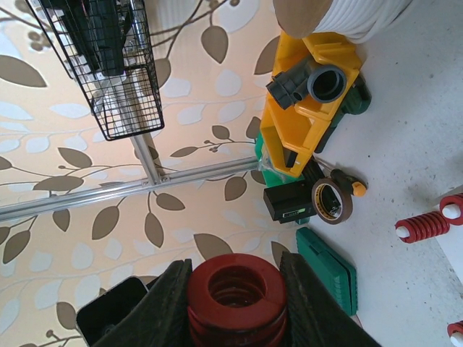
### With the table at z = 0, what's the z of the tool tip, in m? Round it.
The drop is 0.31 m.

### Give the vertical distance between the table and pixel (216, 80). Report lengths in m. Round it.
It's 0.21 m up.

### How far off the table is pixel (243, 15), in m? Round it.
Its height is 0.16 m.

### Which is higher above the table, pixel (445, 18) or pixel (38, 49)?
Pixel (38, 49) is higher.

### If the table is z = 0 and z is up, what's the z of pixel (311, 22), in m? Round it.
Its height is 0.12 m.

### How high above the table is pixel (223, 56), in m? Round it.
It's 0.19 m up.

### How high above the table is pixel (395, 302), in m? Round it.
Its height is 0.00 m.

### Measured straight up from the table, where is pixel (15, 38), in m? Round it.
It's 0.52 m up.

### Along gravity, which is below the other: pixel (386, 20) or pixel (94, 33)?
Pixel (386, 20) is lower.

